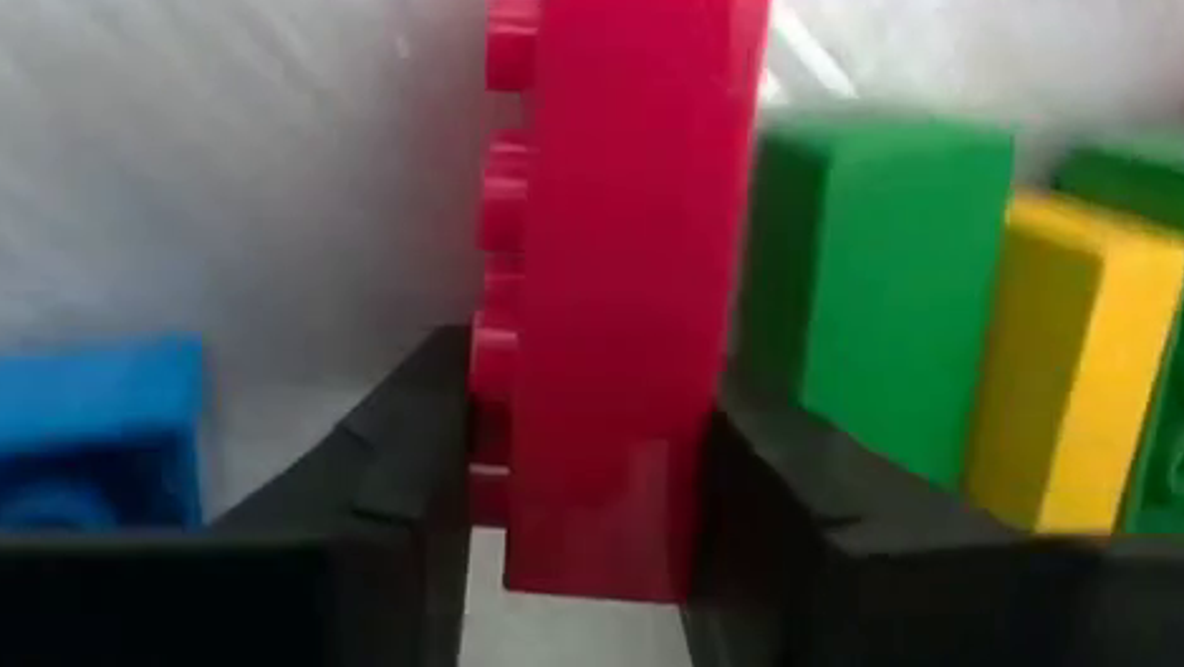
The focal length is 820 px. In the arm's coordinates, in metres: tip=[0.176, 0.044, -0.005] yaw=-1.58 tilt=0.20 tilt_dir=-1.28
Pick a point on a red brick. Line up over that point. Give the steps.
Red brick: pixel (624, 221)
Where the gripper would land: (561, 359)
Gap right in the image ≈ -0.002 m
Gap up in the image ≈ 0.027 m
Image right, in the arm's axes = (cos(yaw), sin(yaw)) = (cos(-1.58), sin(-1.58)) = (-0.009, -1.000)
Image up, in the arm's axes = (-sin(yaw), cos(yaw)) = (1.000, -0.009)
Move = gap right * image right + gap up * image up = -0.002 * (-0.009, -1.000) + 0.027 * (1.000, -0.009) = (0.027, 0.002) m
New position = tip + move = (0.176, 0.044) + (0.027, 0.002) = (0.203, 0.046) m
Distance to move = sqrt(0.027^2 + 0.002^2) = 0.027 m
Lined up to begin with (within 0.02 m)? 0.027 >= 0.02, so no
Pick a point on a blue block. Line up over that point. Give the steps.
Blue block: pixel (18, 428)
Where the gripper would land: (561, 359)
Gap right in the image ≈ -0.061 m
Gap up in the image ≈ 0.006 m, ignoring height (the point only appears below the landing spot because of the viewpoint)
Image right, in the arm's axes = (cos(yaw), sin(yaw)) = (cos(-1.58), sin(-1.58)) = (-0.009, -1.000)
Image up, in the arm's axes = (-sin(yaw), cos(yaw)) = (1.000, -0.009)
Move = gap right * image right + gap up * image up = -0.061 * (-0.009, -1.000) + 0.006 * (1.000, -0.009) = (0.007, 0.061) m
New position = tip + move = (0.176, 0.044) + (0.007, 0.061) = (0.183, 0.105) m
Distance to move = sqrt(0.007^2 + 0.061^2) = 0.061 m
Lined up to begin with (within 0.02 m)? 0.061 >= 0.02, so no
